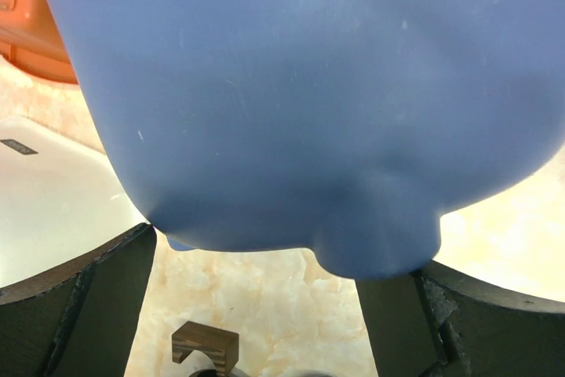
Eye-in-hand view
Input: On which side of the small black label seen at column 23, row 149 do the gripper's jaws appear in the photo, left or right?
1) right
2) left
Output: 1
Input: Which vertical direction in the frame gets the orange bin seen at column 12, row 23 over to the small black label seen at column 23, row 149?
1) up
2) down
Output: 2
Input: If we moved the orange bin seen at column 12, row 23 instead of the camera, which way sideways would it need to go to be horizontally centred in the photo?
1) right
2) left
Output: 1
